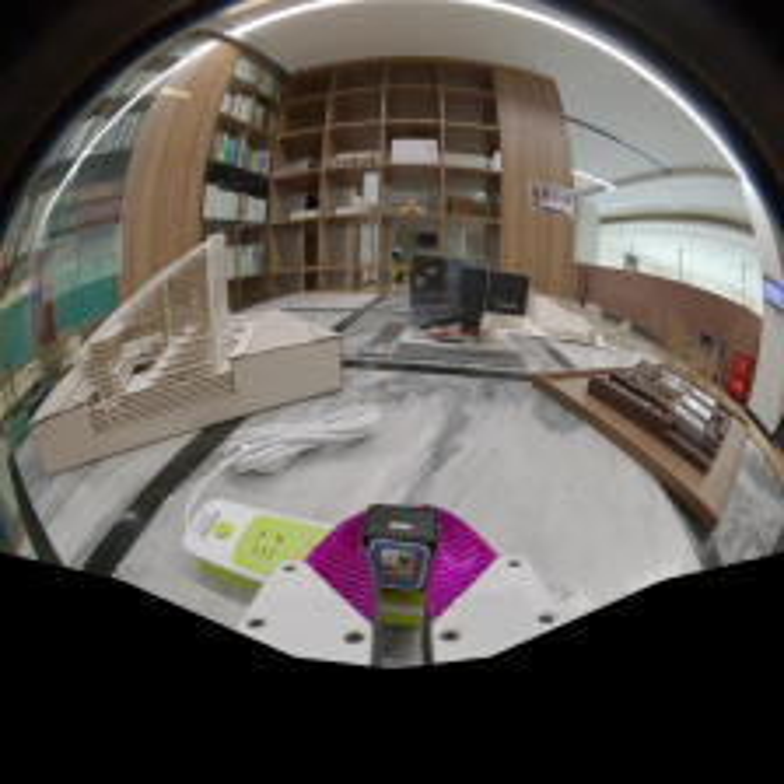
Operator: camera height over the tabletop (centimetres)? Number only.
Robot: 20.2
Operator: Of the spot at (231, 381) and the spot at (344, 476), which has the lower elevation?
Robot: spot at (344, 476)
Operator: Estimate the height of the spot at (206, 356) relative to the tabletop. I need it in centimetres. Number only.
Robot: 9.6
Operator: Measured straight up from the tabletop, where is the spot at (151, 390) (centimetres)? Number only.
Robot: 7.2
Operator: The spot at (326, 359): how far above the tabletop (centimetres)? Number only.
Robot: 5.4
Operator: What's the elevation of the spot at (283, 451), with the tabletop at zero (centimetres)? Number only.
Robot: 2.2
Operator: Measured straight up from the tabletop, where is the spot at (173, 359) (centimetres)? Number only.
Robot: 10.1
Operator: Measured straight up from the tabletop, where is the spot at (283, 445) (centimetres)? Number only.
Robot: 2.5
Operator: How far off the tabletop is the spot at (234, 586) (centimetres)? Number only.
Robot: 0.0
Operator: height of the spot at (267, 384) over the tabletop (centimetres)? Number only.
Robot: 3.8
